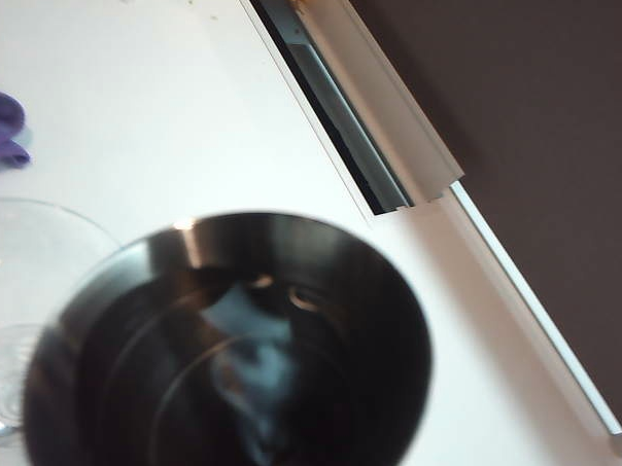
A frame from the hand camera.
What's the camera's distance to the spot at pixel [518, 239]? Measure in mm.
498 mm, roughly.
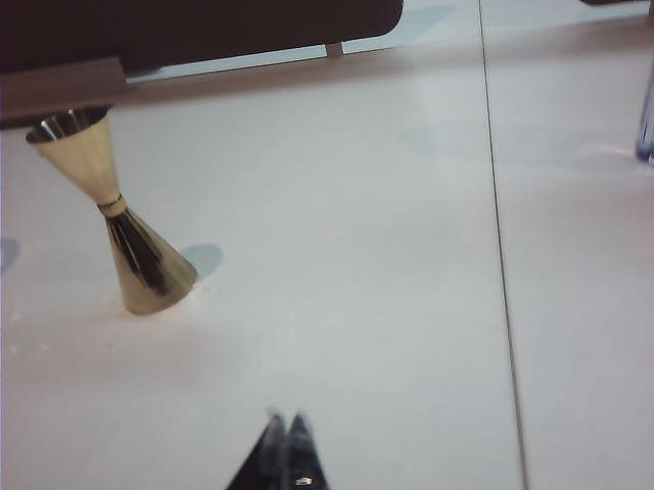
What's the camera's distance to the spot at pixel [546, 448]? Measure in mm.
194 mm, roughly.
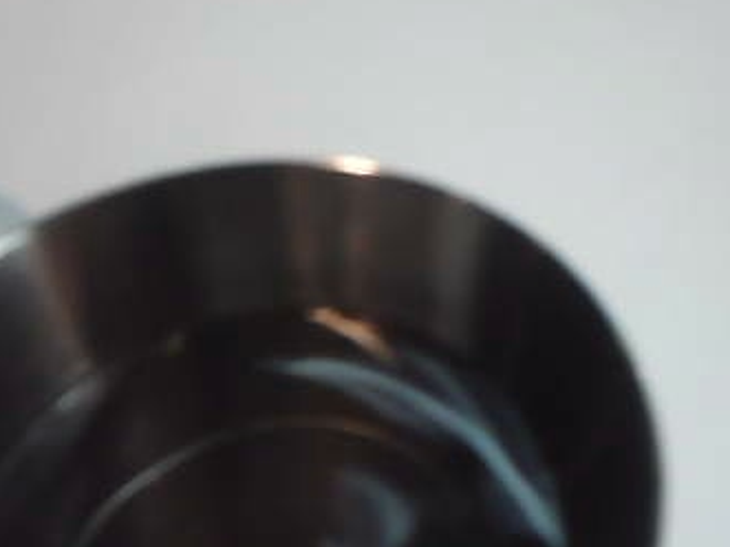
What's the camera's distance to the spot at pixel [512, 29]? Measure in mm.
333 mm, roughly.
